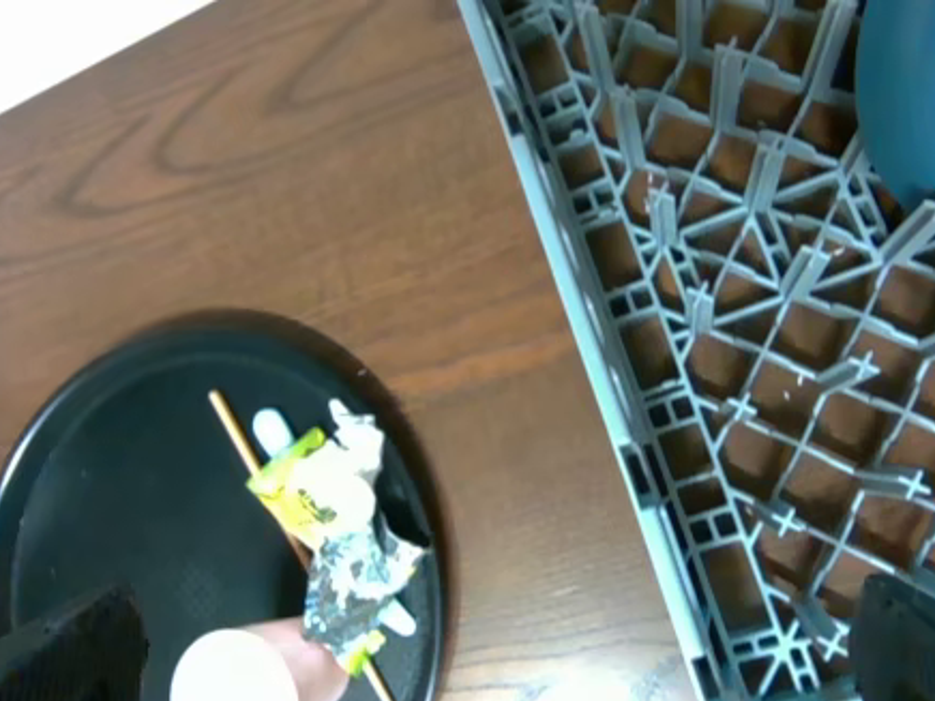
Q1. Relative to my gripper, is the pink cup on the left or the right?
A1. left

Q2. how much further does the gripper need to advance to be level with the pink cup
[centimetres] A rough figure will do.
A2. 19 cm

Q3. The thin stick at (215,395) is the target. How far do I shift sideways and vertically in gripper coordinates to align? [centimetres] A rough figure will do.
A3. 20 cm to the left and 13 cm down

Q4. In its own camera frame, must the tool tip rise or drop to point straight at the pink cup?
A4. down

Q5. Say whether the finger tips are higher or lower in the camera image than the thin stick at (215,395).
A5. lower

